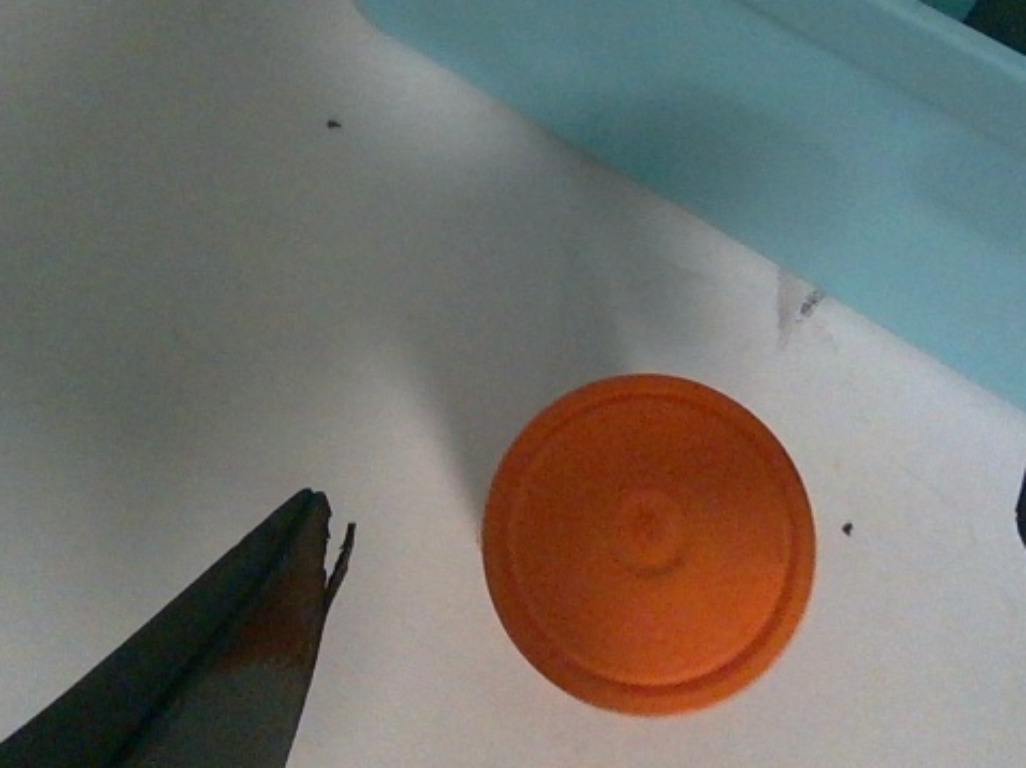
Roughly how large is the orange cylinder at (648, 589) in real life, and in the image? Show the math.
Actual size: about 4.5 cm
Edge pixels: (648, 376), (648, 713)
Size in the image = 713 - 376 = 337 px
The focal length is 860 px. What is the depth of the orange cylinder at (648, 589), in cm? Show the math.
Depth = focal length * actual size / size in the image = 860 * 4.5 / 337 = 11.5 cm
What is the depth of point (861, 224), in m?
0.18
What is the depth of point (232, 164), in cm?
22.9
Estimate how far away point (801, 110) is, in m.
0.16
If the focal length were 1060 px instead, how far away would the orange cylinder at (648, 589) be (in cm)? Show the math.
Depth = focal length * actual size / size in the image = 1060 * 4.5 / 337 = 14.2 cm
